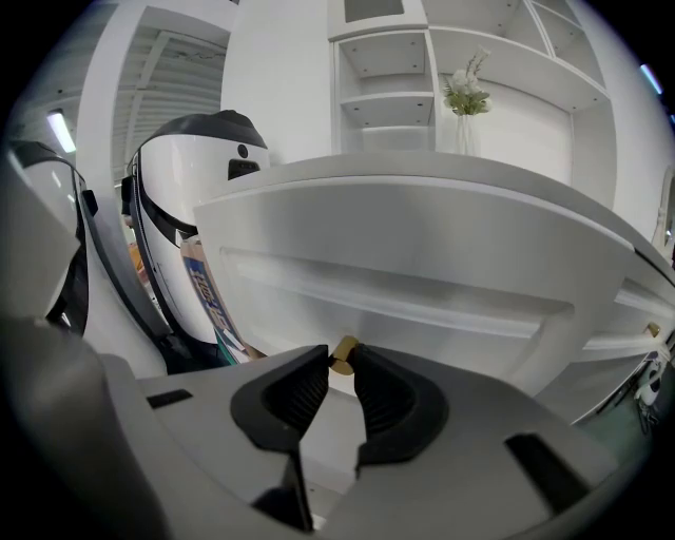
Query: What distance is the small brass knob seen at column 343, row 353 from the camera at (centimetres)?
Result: 10.7 cm.
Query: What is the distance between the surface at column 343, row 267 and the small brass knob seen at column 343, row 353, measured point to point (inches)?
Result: 2.4 in.
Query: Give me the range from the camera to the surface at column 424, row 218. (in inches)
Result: 2.7 in.
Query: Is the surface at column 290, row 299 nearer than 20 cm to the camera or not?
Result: Yes.
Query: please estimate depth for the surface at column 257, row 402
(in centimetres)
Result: 4.4 cm.
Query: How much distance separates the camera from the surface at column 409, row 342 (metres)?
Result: 0.105 m.
